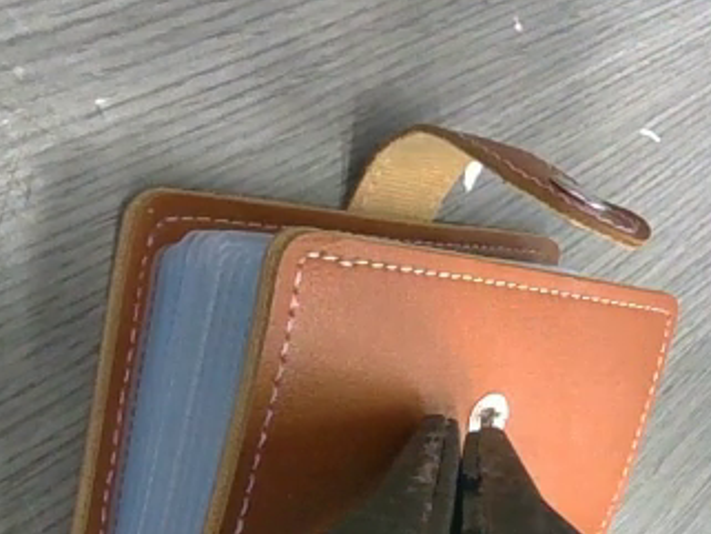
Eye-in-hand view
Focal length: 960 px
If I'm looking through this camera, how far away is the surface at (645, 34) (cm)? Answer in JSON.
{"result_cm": 21.5}
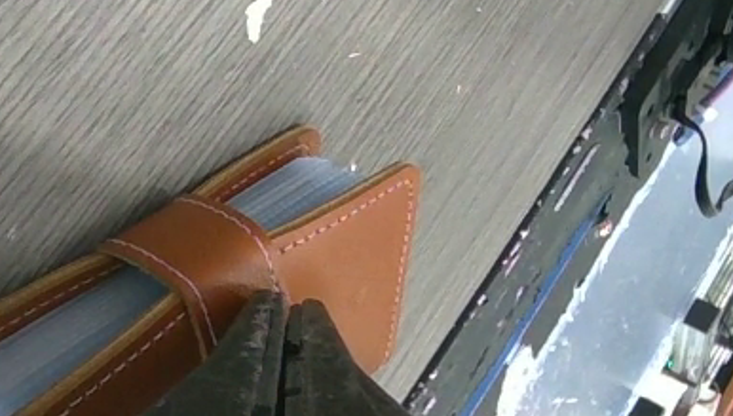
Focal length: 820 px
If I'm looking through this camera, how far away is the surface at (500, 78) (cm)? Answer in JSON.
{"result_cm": 26.4}
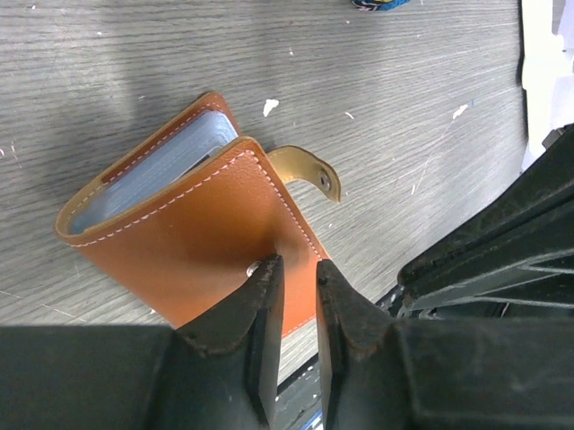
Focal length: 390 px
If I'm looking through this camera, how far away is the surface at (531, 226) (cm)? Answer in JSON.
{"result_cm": 10.5}
